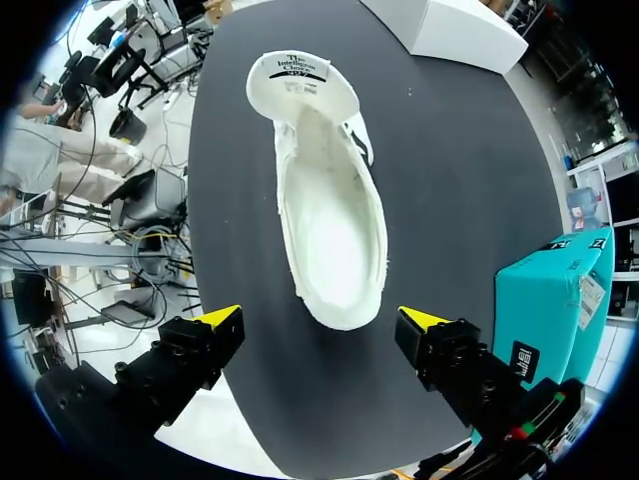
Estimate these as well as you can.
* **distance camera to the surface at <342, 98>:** 12 centimetres
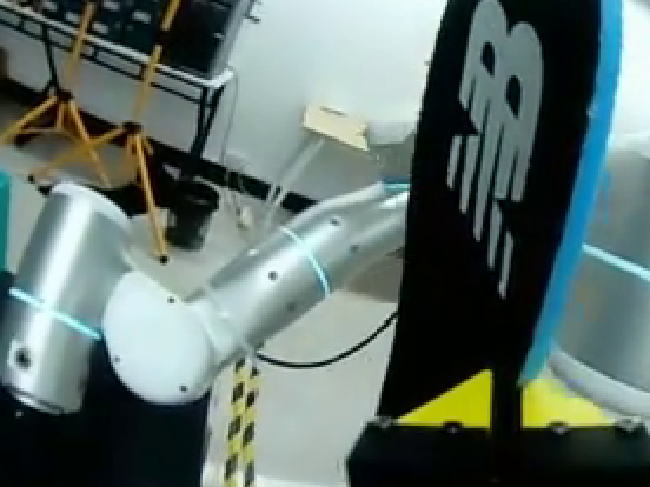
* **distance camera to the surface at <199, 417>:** 66 centimetres
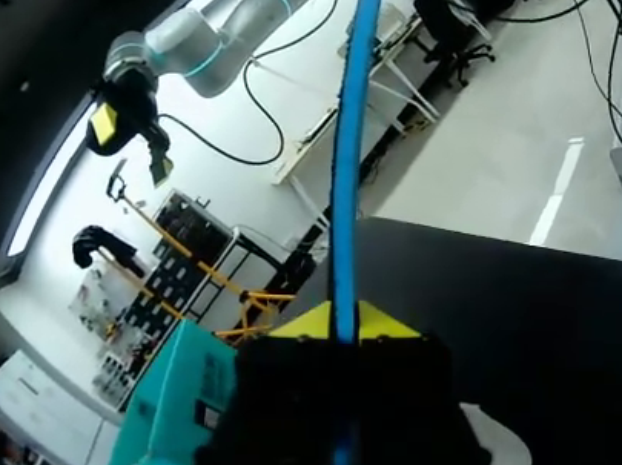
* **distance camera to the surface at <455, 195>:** 178 centimetres
